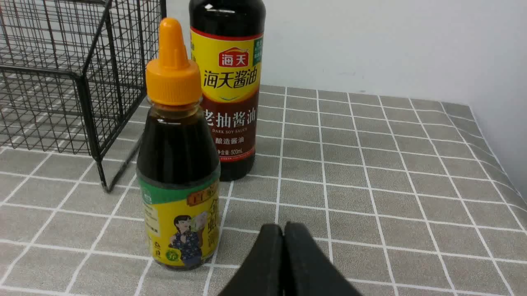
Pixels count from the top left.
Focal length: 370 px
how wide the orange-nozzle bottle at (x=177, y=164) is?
The orange-nozzle bottle at (x=177, y=164) is roughly 4.6 cm across.

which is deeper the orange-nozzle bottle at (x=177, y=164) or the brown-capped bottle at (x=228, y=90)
Of the orange-nozzle bottle at (x=177, y=164) and the brown-capped bottle at (x=228, y=90), the one farther from the camera is the brown-capped bottle.

